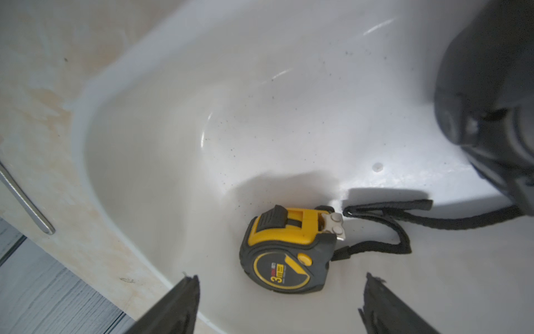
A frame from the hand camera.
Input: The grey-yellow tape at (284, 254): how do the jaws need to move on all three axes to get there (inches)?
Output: 0.3 in to the right, 0.0 in up, 0.7 in forward
